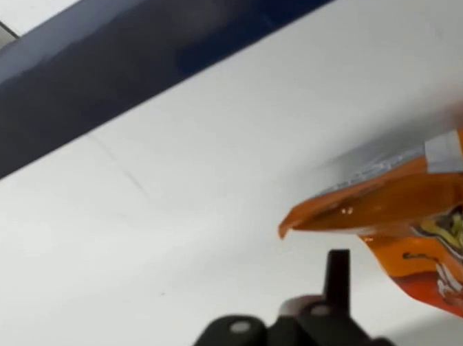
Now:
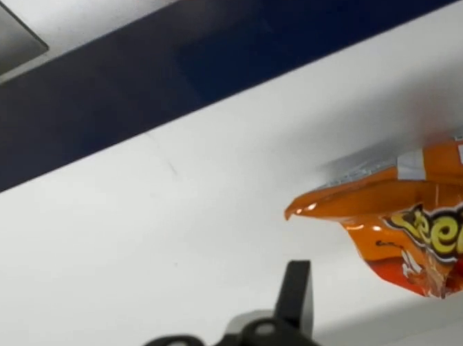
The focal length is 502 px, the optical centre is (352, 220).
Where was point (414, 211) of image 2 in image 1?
[452, 214]
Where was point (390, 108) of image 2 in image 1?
[409, 82]
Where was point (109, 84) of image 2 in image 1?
[53, 82]
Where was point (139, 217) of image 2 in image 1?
[108, 244]
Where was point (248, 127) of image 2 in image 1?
[225, 121]
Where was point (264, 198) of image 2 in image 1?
[260, 209]
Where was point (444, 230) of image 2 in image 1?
out of view
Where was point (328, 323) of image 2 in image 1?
out of view
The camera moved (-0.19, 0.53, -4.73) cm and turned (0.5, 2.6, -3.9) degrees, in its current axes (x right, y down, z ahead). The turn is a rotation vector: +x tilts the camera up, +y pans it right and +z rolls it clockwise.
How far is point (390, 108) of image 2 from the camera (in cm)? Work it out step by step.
In image 1: (409, 82)
Lens distortion: small
Corrected for the turn = (409, 82) rotated by (-0.5, -2.6, 3.9) degrees = (395, 91)
Disparity in y = 91 - 108 = -17 px
Pixels from centre = 91 - 220 = -129 px
Depth = (focal length * move down - pixels from centre * move ahead) / disparity = (502 * 0.53 - (-129) * (-4.73)) / (-17) = (266.06 - 610.17) / (-17) = -344.11 / (-17) = 20.2 cm
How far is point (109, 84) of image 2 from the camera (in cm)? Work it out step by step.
In image 1: (53, 82)
Lens distortion: small
Corrected for the turn = (53, 82) rotated by (-0.5, -2.6, 3.9) degrees = (32, 62)
Disparity in x = 32 - 109 = -77 px
Pixels from centre = 32 - 352 = -320 px
Depth = (focal length * move right - pixels from centre * move ahead) / disparity = (502 * (-0.19) - (-320) * (-4.73)) / (-77) = (-95.38 - 1513.6) / (-77) = -1608.98 / (-77) = 20.9 cm
